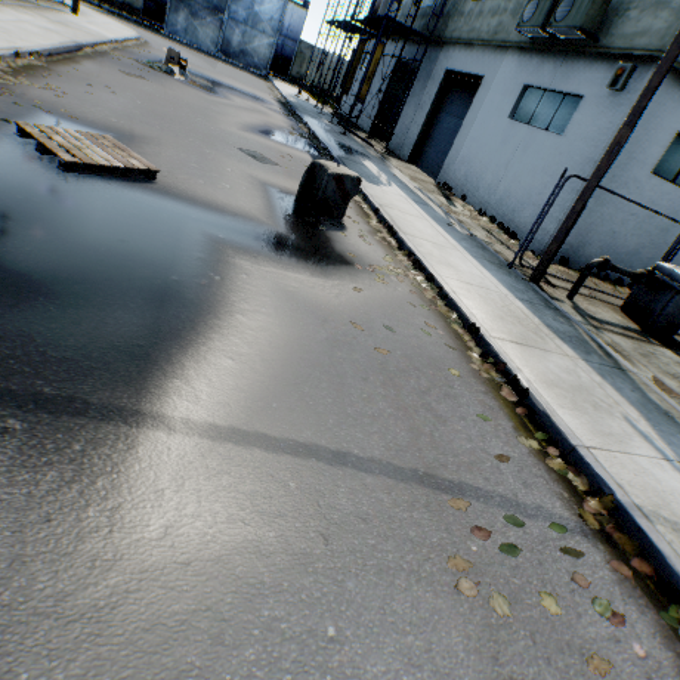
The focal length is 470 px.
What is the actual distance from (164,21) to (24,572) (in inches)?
1708

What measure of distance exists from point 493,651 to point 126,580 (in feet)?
6.25

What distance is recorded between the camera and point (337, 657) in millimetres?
2269

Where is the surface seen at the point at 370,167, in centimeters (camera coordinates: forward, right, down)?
(1481, 98, -553)

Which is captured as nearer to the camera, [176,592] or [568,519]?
[176,592]

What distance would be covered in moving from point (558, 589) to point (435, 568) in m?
0.91

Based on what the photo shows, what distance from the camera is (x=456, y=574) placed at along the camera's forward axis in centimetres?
291

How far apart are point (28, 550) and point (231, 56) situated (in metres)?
43.2

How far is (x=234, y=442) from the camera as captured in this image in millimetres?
3152

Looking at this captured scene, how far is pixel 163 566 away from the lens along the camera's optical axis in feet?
7.63

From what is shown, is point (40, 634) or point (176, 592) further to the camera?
point (176, 592)

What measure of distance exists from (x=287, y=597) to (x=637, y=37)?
43.1ft

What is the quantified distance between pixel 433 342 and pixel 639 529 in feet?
9.01

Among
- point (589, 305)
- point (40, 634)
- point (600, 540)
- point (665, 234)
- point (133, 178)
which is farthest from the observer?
point (665, 234)

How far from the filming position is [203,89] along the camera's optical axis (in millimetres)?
17150

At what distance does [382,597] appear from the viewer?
260cm

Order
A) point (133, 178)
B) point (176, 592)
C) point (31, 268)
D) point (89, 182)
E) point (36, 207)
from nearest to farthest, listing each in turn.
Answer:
point (176, 592), point (31, 268), point (36, 207), point (89, 182), point (133, 178)

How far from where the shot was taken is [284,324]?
15.4 ft

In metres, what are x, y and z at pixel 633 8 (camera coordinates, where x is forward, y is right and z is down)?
(10.36, 6.78, -7.68)

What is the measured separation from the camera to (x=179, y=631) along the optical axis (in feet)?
6.96

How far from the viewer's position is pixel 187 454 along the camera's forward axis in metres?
2.93

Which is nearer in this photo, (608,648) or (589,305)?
(608,648)

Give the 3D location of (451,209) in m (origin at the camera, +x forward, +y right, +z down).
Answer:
(13.86, 3.35, -3.94)
